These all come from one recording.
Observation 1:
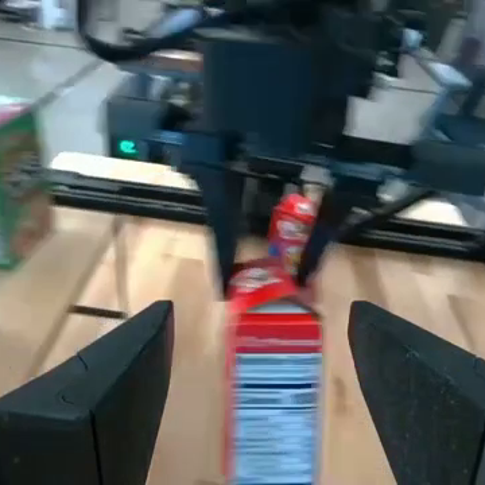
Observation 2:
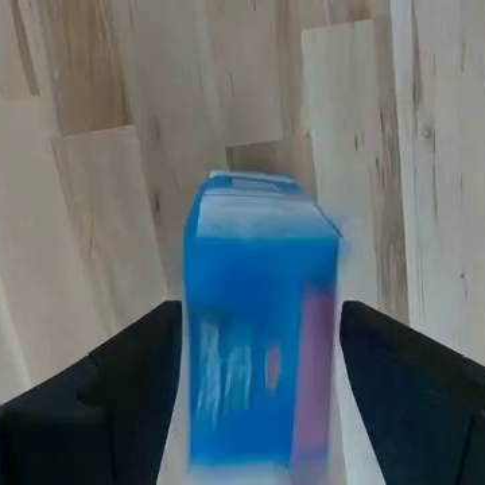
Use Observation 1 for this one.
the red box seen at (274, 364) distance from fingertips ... 3 inches.
